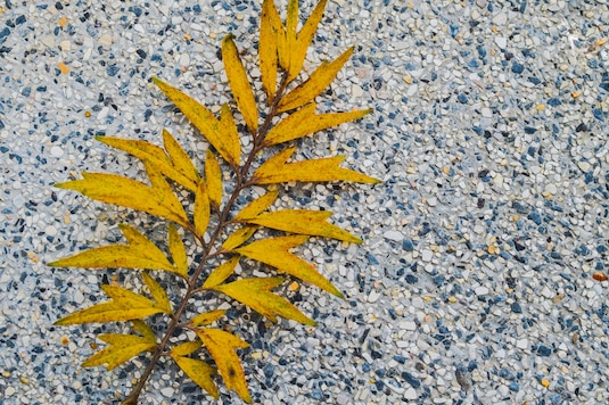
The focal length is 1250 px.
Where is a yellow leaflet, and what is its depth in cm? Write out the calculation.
Location: (129, 195)
Opposite edges: (55, 184), (184, 211)
Span in the image = √((184 − 55)² + (211 − 184)²) = 132 px
Real span ≈ 7.0 cm
Distance = focal length × real span ÷ span in the image = 1250 × 7.0 ÷ 132 = 66.3 cm
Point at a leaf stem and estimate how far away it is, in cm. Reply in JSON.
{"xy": [208, 247], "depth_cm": 66.6}
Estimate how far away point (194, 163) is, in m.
0.69
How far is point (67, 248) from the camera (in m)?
0.68
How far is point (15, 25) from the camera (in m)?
0.70
